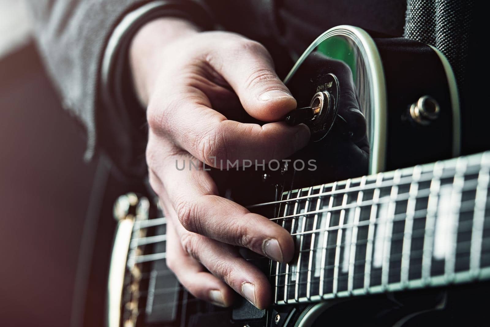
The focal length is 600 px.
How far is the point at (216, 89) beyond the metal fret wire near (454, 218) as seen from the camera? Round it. 0.14 m
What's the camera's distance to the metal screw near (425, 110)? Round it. 0.29 m
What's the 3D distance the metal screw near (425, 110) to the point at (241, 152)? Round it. 0.10 m
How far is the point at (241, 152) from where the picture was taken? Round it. 0.33 m
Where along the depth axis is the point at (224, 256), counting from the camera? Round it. 0.35 m
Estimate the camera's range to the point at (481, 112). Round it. 0.31 m
